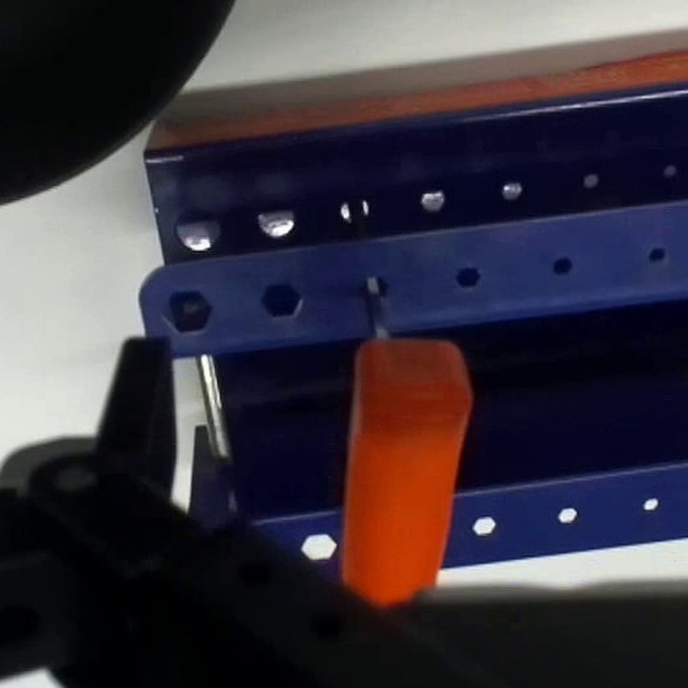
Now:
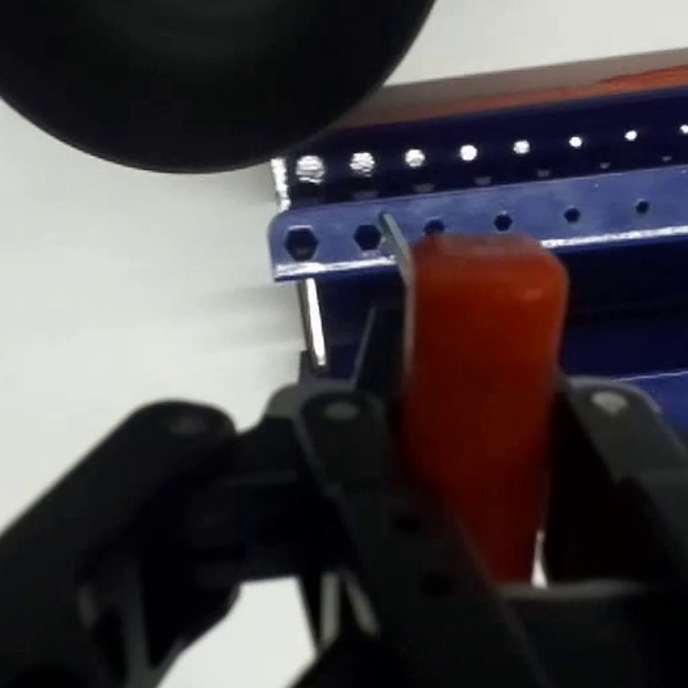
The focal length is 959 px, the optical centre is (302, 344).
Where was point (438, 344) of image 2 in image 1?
moved
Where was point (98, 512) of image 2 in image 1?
on the gripper
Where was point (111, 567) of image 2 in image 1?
on the gripper
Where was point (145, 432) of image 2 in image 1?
on the gripper
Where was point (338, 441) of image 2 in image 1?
on the gripper
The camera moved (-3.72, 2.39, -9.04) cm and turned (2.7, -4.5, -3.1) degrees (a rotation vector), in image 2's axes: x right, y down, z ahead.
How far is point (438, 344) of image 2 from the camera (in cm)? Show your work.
In image 1: it moved, so can't triangulate
Depth ≈ 12.9 cm
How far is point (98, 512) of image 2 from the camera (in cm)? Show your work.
In image 1: it moves with the camera, so can't triangulate
Depth ≈ 10.6 cm
